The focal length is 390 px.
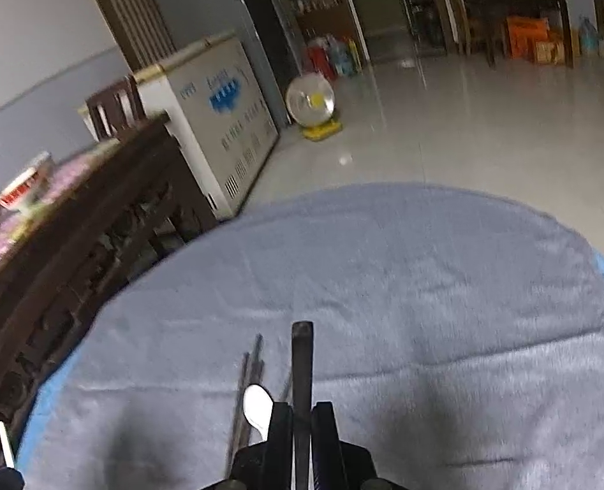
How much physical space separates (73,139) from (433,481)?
2.13 m

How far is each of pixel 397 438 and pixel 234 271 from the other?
379 mm

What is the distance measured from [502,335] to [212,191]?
170.5 centimetres

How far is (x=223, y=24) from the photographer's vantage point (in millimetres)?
2487

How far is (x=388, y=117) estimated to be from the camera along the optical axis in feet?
8.76

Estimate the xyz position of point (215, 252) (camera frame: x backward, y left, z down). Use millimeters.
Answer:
(-678, 151, 12)

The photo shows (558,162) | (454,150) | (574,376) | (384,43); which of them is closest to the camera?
(574,376)

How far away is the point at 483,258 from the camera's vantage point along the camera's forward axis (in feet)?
1.57

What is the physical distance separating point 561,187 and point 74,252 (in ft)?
6.24

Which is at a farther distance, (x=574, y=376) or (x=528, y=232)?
(x=528, y=232)

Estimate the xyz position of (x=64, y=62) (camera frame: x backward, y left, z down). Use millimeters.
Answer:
(-1697, 1271, -1064)

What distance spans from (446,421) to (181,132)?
5.514 ft

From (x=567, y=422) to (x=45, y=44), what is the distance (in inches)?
95.03

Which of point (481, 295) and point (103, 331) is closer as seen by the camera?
point (481, 295)

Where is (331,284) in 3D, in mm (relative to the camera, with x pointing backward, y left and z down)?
(-525, -40, 53)

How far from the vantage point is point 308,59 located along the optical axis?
3732mm

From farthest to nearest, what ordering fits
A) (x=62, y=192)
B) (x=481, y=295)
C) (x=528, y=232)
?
(x=62, y=192)
(x=528, y=232)
(x=481, y=295)

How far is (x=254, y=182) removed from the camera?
2.33 m

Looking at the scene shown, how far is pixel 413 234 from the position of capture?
56.1cm

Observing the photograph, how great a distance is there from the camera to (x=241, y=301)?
554 mm

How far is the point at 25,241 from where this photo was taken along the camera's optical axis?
536mm

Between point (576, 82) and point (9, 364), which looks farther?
point (576, 82)

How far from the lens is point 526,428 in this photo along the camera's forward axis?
29.0 centimetres
